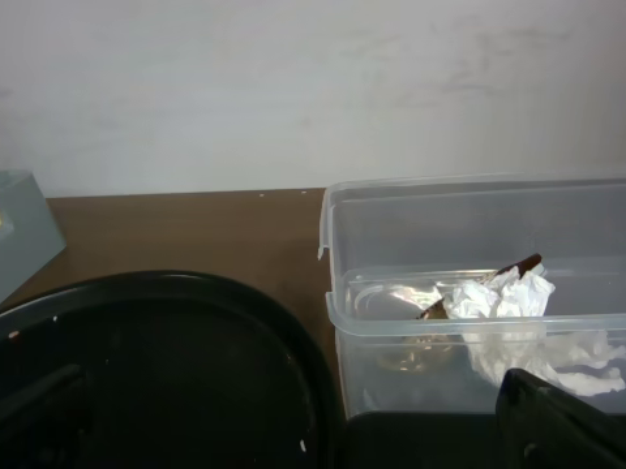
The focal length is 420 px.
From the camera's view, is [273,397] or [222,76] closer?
[273,397]

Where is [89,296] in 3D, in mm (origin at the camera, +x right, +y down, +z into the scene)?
(-224, 62, 411)

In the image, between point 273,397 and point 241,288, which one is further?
point 241,288

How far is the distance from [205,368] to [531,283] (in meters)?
0.255

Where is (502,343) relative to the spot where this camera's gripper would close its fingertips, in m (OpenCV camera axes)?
(0.101, 0.021, 0.124)

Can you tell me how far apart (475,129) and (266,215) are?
30.4 centimetres

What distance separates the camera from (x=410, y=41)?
52.9cm

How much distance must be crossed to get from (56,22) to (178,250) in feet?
1.177

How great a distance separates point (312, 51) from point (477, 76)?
21.3 cm

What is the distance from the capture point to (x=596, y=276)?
0.398 metres

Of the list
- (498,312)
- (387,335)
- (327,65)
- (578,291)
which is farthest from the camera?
(327,65)

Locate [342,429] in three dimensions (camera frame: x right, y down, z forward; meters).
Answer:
(0.017, 0.117, 0.255)

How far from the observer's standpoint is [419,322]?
0.217 metres

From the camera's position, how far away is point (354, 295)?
1.295 ft

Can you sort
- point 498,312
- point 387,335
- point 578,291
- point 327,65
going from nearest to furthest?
point 387,335 < point 498,312 < point 578,291 < point 327,65

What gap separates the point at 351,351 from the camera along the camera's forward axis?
226mm

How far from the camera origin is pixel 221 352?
13.58 inches

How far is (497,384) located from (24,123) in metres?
0.715

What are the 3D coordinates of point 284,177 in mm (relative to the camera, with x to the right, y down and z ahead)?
(-43, -85, 637)

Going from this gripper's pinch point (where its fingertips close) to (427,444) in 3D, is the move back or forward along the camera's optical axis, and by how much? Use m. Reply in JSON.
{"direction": "forward", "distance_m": 0.150}

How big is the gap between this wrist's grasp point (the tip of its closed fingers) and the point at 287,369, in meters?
0.240

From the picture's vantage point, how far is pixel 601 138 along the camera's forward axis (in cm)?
57.3

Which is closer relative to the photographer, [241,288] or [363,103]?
[241,288]

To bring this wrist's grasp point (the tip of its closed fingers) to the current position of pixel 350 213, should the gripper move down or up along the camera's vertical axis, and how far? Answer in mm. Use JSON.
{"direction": "up", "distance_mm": 54}

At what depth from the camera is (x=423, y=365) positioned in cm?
23.0

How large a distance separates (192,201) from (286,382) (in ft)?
1.299

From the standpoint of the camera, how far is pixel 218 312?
0.391 meters
